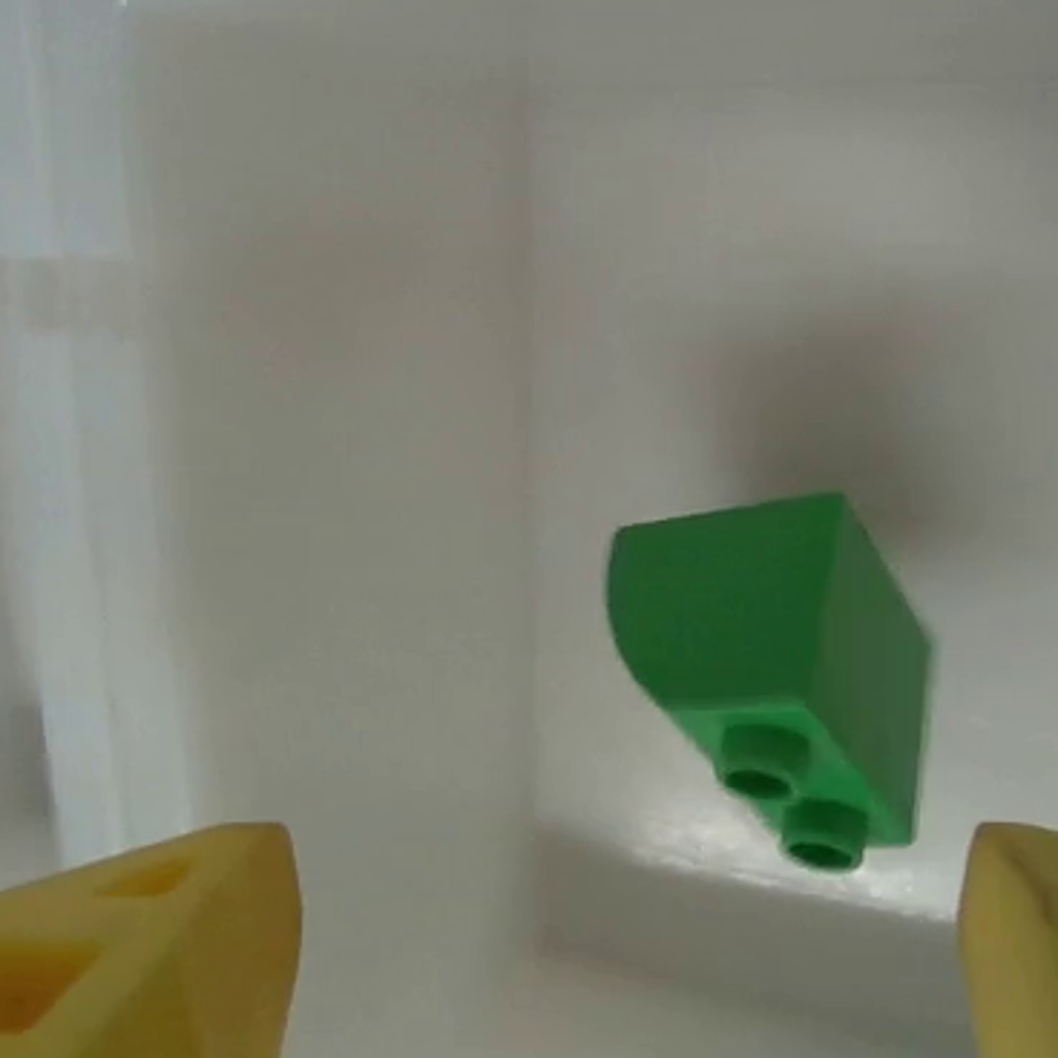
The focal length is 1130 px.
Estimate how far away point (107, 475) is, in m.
0.109
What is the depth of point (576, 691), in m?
0.179
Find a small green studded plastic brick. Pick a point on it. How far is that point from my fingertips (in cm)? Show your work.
Where the fingertips would meet: pixel (631, 881), depth ≈ 9.4 cm
Small green studded plastic brick: pixel (766, 622), depth ≈ 12.3 cm
Ahead = object depth - fingertip depth = 12.3 - 9.4 = 2.9 cm
Right of the fingertips ≈ 1.5 cm
Down from the fingertips ≈ -1.8 cm
Total distance = √(ahead² + right² + down²) = √(2.9² + 1.5² + (-1.8)²) = 3.7 cm
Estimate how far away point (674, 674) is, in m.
0.123
